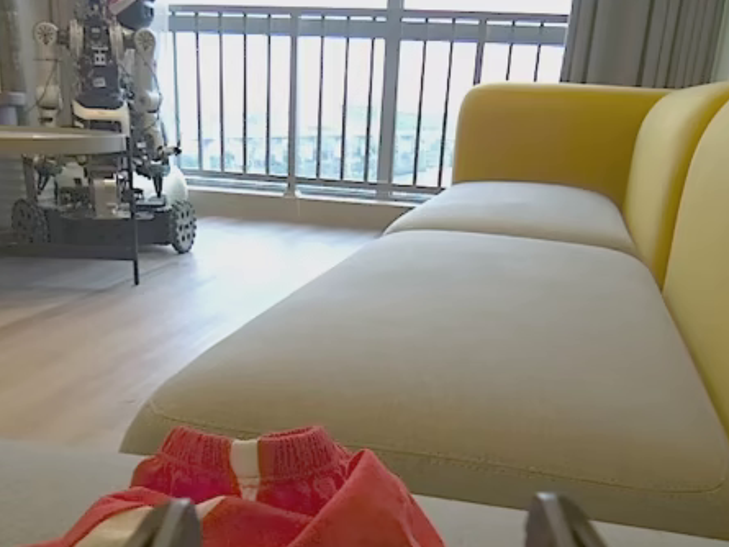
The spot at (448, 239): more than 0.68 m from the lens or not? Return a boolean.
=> true
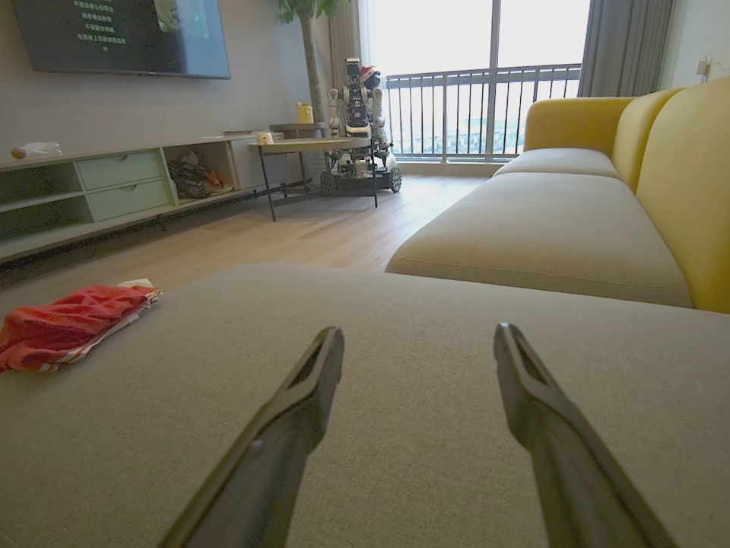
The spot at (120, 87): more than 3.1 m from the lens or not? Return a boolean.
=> false
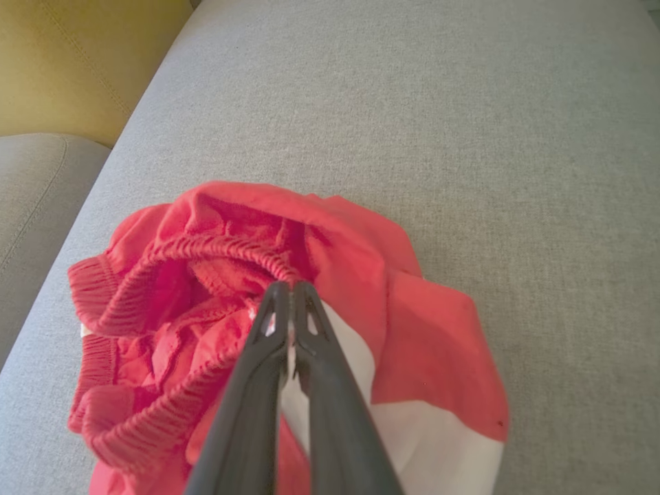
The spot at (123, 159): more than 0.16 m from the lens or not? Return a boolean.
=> true
